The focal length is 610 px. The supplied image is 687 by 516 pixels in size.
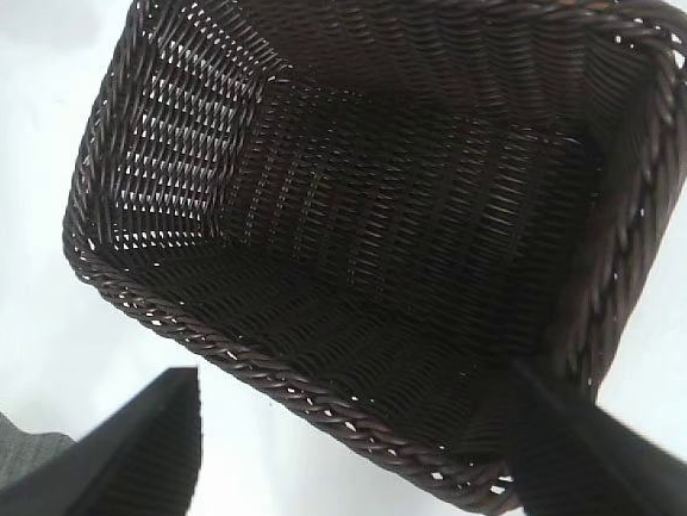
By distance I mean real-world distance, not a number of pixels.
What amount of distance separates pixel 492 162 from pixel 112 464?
28.5cm

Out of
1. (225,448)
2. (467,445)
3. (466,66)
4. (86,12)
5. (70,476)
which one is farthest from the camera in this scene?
(86,12)

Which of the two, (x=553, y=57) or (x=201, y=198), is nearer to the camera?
(x=553, y=57)

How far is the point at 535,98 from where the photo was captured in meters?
0.30

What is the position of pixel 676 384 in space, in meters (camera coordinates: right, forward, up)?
(0.151, 0.280, -0.057)

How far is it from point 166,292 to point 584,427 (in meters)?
0.26

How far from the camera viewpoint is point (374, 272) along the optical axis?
0.35 m

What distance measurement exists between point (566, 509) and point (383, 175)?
27.7 centimetres

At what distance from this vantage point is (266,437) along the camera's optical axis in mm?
361

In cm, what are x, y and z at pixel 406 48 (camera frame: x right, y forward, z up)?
(3.1, 30.0, 10.3)

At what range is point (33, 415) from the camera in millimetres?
449

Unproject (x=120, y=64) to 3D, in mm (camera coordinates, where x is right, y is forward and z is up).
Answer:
(-123, 339, 107)

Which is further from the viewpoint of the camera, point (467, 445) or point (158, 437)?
point (467, 445)

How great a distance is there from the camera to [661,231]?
204 mm

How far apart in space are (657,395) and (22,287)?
0.44 metres

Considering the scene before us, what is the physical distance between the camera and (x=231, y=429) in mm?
373

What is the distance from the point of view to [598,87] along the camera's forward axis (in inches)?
10.10

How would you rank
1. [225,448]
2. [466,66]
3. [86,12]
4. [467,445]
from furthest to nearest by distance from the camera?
[86,12]
[225,448]
[466,66]
[467,445]

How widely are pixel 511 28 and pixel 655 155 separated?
8.1 cm

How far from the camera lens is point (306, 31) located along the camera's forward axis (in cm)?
33.2

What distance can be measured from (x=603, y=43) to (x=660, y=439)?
17.6 centimetres

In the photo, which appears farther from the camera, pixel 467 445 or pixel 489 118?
pixel 489 118

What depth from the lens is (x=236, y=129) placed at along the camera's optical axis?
39.8 cm
